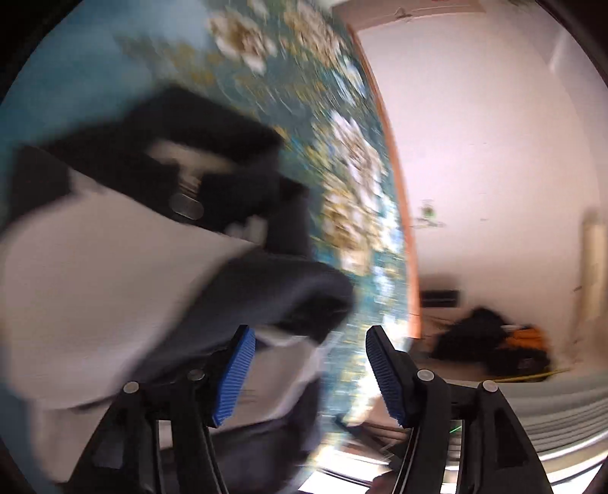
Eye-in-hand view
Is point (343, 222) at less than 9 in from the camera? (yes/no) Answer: No
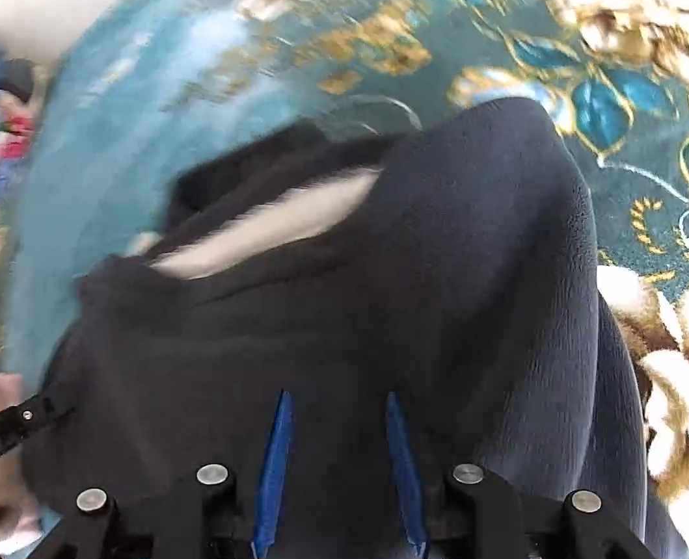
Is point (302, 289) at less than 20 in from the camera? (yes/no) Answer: Yes
